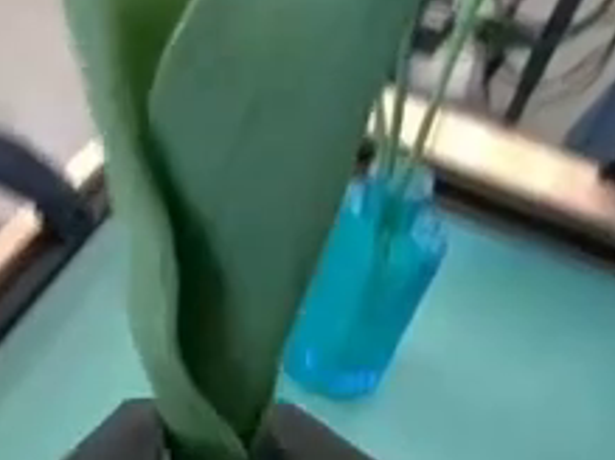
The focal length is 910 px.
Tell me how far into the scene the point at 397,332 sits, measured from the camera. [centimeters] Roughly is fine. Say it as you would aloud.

Forty-four centimetres.

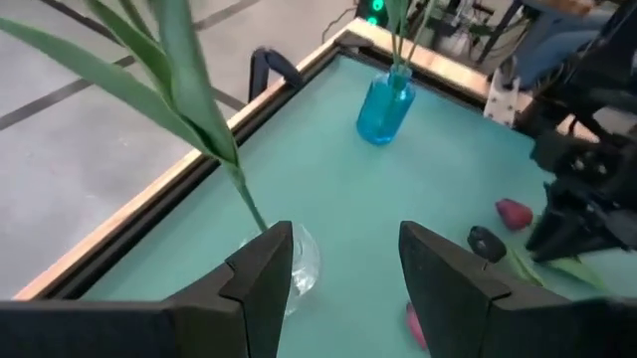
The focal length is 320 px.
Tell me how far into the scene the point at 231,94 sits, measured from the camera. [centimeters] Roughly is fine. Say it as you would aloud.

One hundred eighty-two centimetres.

